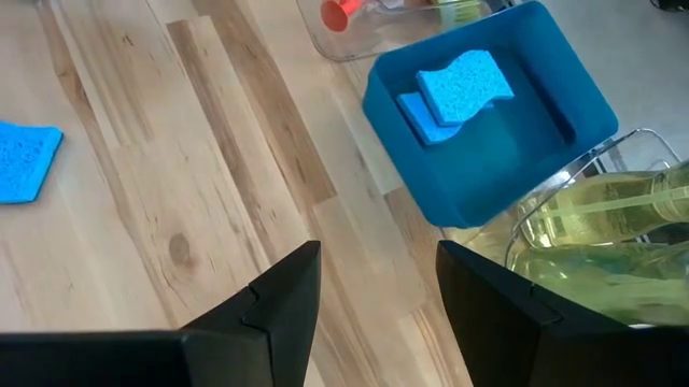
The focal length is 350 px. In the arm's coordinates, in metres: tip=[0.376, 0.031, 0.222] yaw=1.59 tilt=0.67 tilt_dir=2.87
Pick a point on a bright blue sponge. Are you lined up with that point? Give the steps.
Bright blue sponge: pixel (29, 144)
Where the gripper would land if it went straight down: (307, 278)
Error right in the picture ≈ -0.230 m
Error up in the picture ≈ 0.100 m
Picture right, in the arm's axes = (cos(yaw), sin(yaw)) = (cos(1.59), sin(1.59)) = (-0.019, 1.000)
Picture up, in the arm's axes = (-sin(yaw), cos(yaw)) = (-1.000, -0.019)
Move = error right · picture right + error up · picture up = -0.230 · (-0.019, 1.000) + 0.100 · (-1.000, -0.019) = (-0.096, -0.232) m
New position = tip + move = (0.376, 0.031) + (-0.096, -0.232) = (0.280, -0.201) m
Length of the move = √((-0.096)² + (-0.232)²) = 0.251 m
Lined up (within 0.02 m)? 0.251 ≥ 0.02, so no
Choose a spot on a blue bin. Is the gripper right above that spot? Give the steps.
Blue bin: pixel (469, 175)
Where the gripper would land if it went straight down: (307, 278)
Error right in the picture ≈ 0.185 m
Error up in the picture ≈ 0.118 m
Picture right, in the arm's axes = (cos(yaw), sin(yaw)) = (cos(1.59), sin(1.59)) = (-0.019, 1.000)
Picture up, in the arm's axes = (-sin(yaw), cos(yaw)) = (-1.000, -0.019)
Move = error right · picture right + error up · picture up = 0.185 · (-0.019, 1.000) + 0.118 · (-1.000, -0.019) = (-0.122, 0.183) m
New position = tip + move = (0.376, 0.031) + (-0.122, 0.183) = (0.254, 0.214) m
Length of the move = √((-0.122)² + 0.183²) = 0.220 m
Lined up (within 0.02 m)? 0.220 ≥ 0.02, so no
